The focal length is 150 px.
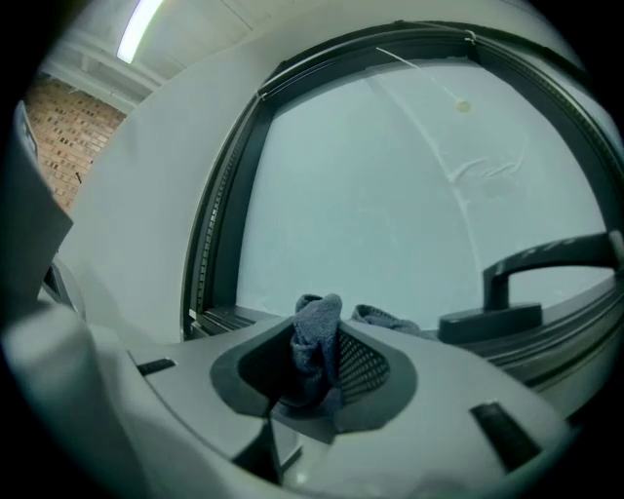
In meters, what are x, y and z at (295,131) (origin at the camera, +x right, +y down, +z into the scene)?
(-0.046, -0.317, 0.338)

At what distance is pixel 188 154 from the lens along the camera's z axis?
0.28m

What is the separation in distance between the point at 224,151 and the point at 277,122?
21.9 centimetres

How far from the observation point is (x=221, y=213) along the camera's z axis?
0.28 metres

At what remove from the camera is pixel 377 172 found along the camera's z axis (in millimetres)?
200

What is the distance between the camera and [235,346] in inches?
2.20

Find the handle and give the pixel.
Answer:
(545, 260)

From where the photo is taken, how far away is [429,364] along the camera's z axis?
41mm

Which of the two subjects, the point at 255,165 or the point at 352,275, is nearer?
the point at 352,275

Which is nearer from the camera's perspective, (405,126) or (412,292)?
(412,292)

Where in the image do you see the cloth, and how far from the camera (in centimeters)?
(319,313), 9.7 centimeters

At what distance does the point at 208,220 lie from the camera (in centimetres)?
25.3

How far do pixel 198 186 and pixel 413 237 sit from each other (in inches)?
18.49

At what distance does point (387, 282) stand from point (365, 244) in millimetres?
56

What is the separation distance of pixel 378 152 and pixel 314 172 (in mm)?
121

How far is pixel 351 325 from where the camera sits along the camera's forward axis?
8.8cm

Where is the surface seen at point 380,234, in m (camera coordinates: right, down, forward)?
(0.087, -0.017, 0.179)

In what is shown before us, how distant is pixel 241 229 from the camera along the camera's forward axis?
31.8 cm
